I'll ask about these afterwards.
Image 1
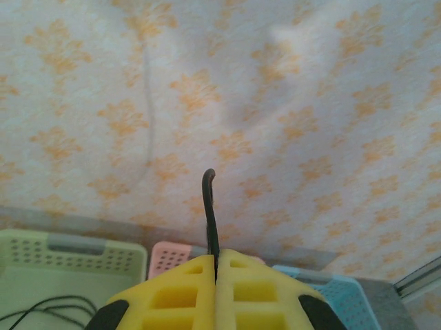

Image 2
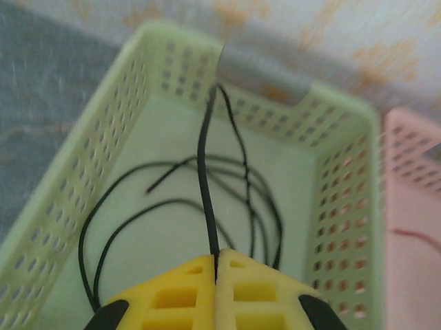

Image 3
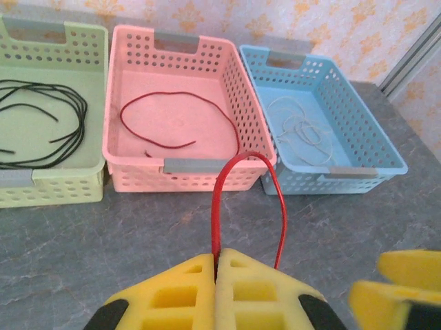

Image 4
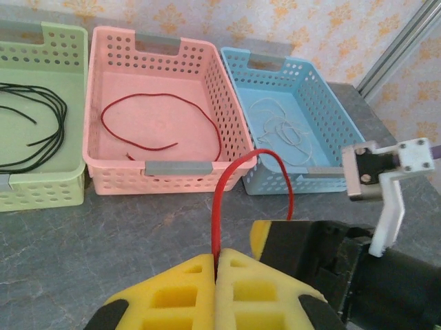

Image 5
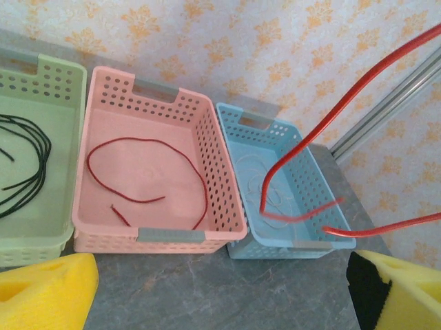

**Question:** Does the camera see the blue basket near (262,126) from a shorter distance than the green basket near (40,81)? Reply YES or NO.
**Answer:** NO.

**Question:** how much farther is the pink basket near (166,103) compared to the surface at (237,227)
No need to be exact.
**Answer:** Approximately 137 mm.

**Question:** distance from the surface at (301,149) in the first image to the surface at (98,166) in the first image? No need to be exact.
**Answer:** Approximately 283 mm.

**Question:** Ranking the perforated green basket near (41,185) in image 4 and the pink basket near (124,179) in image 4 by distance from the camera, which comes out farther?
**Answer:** The pink basket.

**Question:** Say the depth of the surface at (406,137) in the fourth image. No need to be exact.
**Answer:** Approximately 678 mm.

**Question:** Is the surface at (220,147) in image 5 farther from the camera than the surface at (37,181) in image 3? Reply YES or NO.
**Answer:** YES.

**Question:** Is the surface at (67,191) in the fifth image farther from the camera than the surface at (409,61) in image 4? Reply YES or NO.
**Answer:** NO.

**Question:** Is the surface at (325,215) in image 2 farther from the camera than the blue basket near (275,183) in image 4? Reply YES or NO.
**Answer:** NO.

